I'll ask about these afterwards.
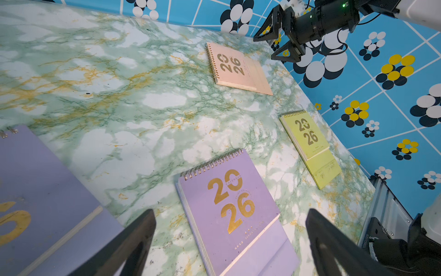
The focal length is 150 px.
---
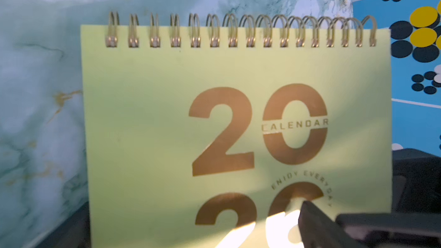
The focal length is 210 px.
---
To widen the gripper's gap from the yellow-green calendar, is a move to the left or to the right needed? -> Right.
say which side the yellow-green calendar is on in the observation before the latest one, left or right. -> Right.
